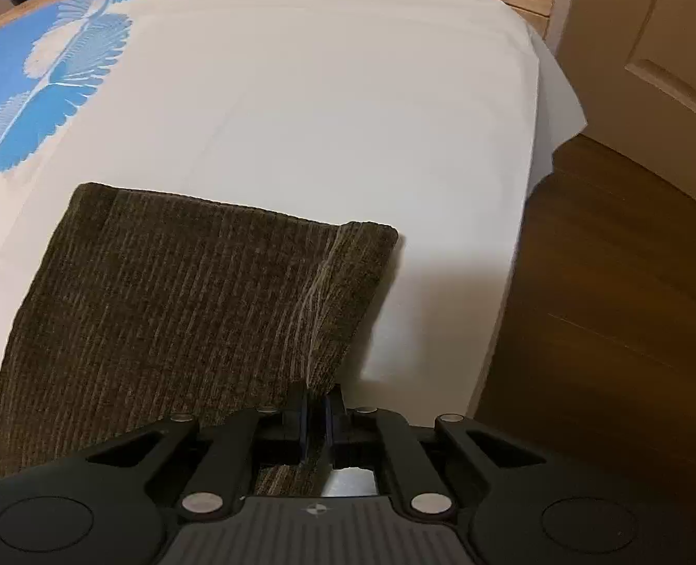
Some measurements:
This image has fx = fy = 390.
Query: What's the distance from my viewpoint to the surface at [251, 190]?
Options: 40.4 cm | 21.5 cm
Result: 21.5 cm
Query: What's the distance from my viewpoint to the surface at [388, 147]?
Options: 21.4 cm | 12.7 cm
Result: 21.4 cm
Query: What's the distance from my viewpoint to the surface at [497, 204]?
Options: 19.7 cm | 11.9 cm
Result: 19.7 cm
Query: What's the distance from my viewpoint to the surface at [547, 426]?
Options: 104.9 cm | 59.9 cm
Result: 59.9 cm
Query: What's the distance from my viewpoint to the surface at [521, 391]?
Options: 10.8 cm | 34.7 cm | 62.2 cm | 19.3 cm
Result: 62.2 cm
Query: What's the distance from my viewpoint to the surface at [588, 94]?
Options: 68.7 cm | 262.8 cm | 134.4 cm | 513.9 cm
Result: 68.7 cm
